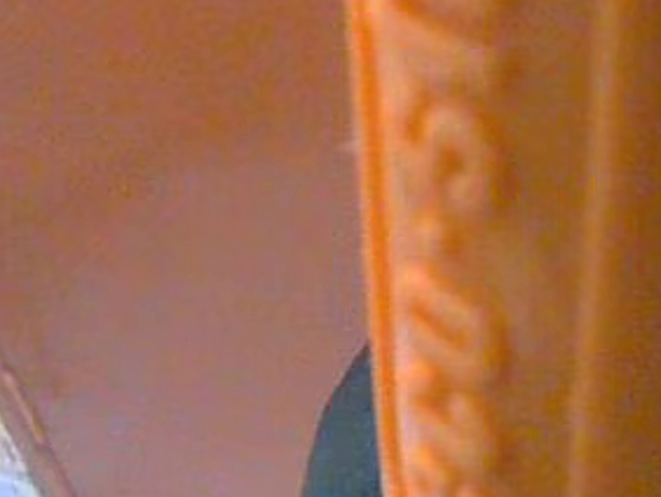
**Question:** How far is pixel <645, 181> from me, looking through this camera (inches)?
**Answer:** 1.9 inches

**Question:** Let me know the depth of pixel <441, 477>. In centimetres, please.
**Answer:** 6.6 centimetres

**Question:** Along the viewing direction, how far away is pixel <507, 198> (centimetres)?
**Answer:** 5.4 centimetres

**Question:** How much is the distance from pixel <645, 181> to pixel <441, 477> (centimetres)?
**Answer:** 2.8 centimetres

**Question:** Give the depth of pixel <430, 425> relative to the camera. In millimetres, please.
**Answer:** 66 millimetres

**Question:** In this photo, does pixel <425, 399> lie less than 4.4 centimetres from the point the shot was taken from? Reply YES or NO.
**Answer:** NO

